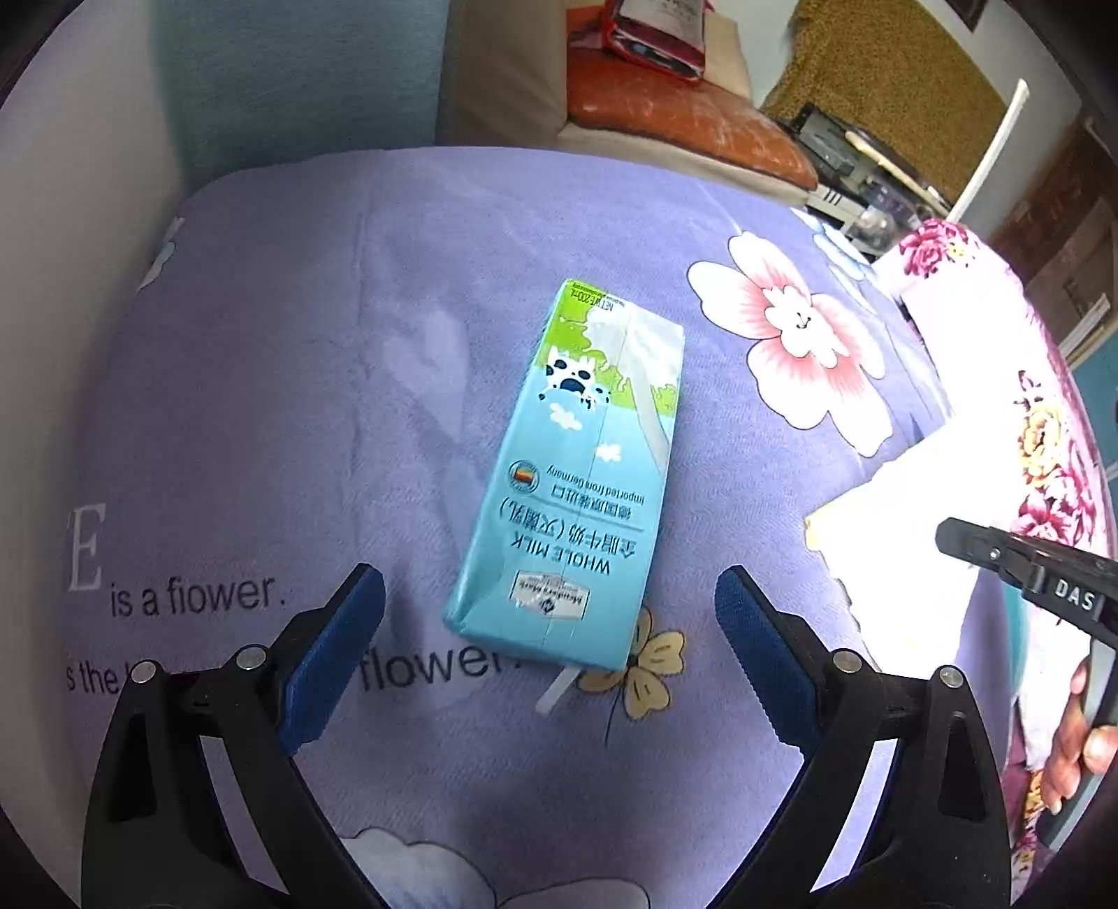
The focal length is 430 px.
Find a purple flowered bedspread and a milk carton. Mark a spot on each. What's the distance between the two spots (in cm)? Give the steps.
Purple flowered bedspread: pixel (293, 391), depth ~ 14.8 cm
Milk carton: pixel (576, 482), depth ~ 11.6 cm
Offset in the image plane ~ 11.3 cm
Depth offset = 14.8 - 11.6 = 3.2 cm
Straight-line distance = sqrt(offset in the image plane**2 + depth offset**2) = sqrt(11.3**2 + 3.2**2) = 11.7 cm
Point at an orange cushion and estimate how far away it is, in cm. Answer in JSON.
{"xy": [681, 126], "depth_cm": 62.4}
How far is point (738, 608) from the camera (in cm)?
9.8
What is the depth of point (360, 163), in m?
0.216
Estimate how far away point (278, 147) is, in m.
0.225
